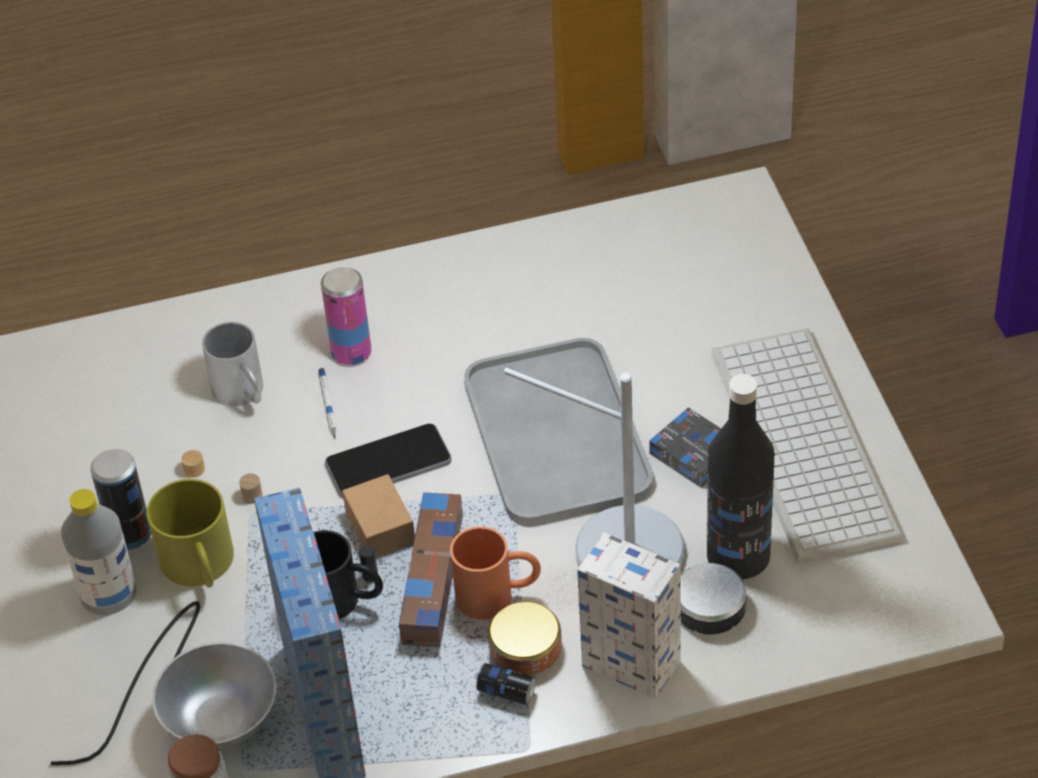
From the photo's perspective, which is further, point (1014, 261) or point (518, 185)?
point (518, 185)

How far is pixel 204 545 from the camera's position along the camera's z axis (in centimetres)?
290.5

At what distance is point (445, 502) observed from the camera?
296.8 cm

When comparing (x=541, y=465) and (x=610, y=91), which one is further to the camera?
(x=610, y=91)

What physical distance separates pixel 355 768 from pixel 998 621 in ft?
4.216

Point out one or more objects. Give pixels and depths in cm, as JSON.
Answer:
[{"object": "box", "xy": [430, 570], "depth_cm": 289.8}]

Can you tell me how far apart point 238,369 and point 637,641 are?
673 millimetres

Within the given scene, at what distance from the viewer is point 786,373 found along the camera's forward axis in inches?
122.67

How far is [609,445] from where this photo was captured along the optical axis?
3.066 meters

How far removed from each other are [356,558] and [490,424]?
262mm

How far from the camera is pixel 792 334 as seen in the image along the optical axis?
10.374ft

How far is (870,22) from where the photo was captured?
4607 millimetres

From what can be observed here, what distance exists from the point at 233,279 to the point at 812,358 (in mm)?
1401

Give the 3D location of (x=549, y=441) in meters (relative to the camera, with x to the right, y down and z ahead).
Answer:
(0.038, 0.065, 3.075)

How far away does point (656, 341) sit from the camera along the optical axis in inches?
125.53

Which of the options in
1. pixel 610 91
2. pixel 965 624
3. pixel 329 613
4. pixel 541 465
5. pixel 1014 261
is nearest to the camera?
pixel 329 613

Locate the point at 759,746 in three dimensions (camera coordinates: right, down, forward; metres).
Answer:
(0.345, 0.512, 3.531)

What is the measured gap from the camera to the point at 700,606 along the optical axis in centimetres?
285.1
